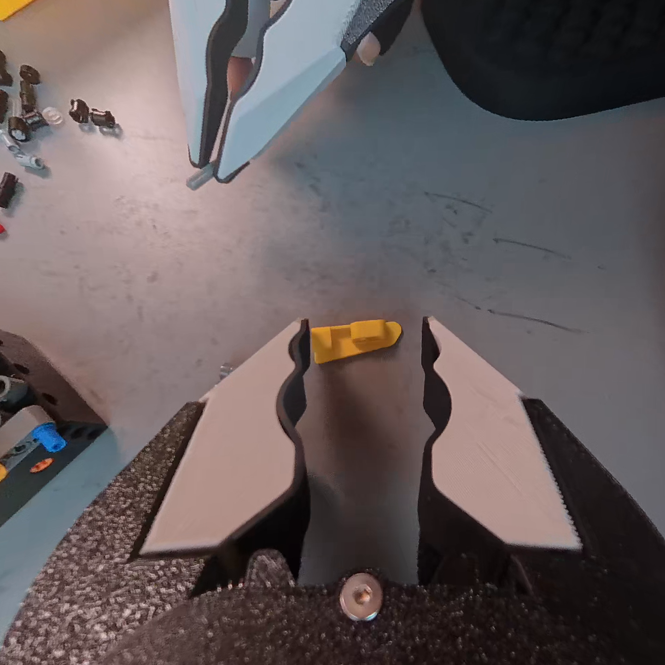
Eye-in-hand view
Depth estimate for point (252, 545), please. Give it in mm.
64mm

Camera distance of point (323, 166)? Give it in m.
0.194m

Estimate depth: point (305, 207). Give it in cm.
18.7cm

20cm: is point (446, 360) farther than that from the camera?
no

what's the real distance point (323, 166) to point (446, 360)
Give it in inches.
5.2in

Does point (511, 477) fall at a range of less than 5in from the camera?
yes

